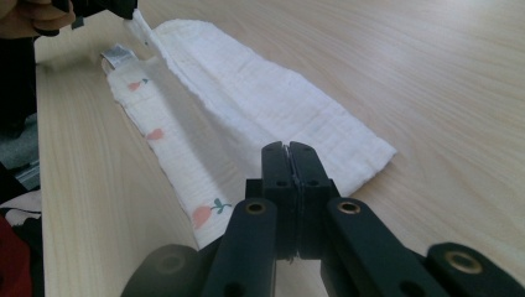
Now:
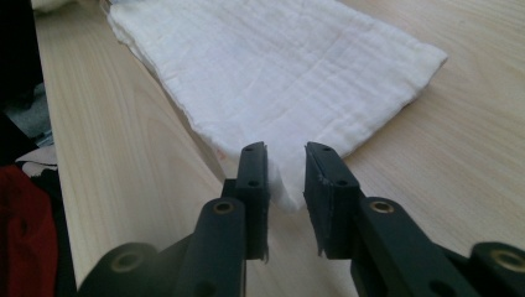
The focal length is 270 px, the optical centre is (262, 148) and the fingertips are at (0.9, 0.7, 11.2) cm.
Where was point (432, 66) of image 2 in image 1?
[387, 155]
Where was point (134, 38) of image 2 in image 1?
[129, 100]
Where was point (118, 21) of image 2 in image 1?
[116, 82]
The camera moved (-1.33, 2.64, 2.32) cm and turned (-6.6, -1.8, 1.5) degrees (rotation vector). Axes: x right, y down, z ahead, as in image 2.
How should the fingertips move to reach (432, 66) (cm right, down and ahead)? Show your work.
Match in image 1: (387, 155)
Lens distortion: small
With the camera's turn undone = (387, 155) rotated by (6.6, 1.8, -1.5) degrees = (398, 120)
Parallax in y = 120 − 66 = 54 px
Pixels from centre = 120 − 148 = -28 px
Depth = (focal length × move down − pixels from centre × move ahead) / parallax = (270 × 2.64 − (-28) × 2.32) / 54 = (712.8 − (-64.96)) / 54 = 777.76 / 54 = 14.4 cm
Right of the camera = (x − centre x) × depth / focal length = (432 − 262) × 14.4 / 270 = 9.1 cm
Down from the camera = (y − centre y) × depth / focal length = (66 − 148) × 14.4 / 270 = -4.4 cm
Offset = (right, down, depth) − fingertips = (9.1, -4.4, 14.4) − (0.9, 0.7, 11.2) = (8.2, -5.1, 3.2) cm
Between the fingers? no
